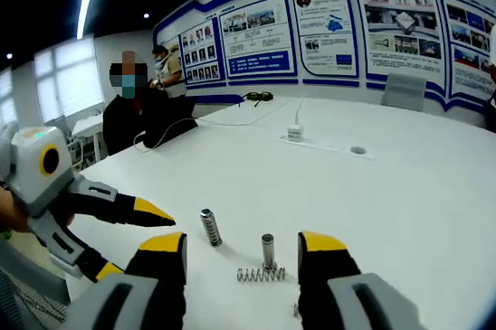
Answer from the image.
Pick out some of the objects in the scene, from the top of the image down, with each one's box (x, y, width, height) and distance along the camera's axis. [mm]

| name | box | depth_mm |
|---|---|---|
| black laptop | [142, 96, 55, 52] | 636 |
| white power adapter | [288, 124, 15, 18] | 476 |
| metal spring | [200, 209, 22, 37] | 205 |
| metal pin | [262, 233, 14, 38] | 174 |
| metal spring | [237, 268, 48, 14] | 173 |

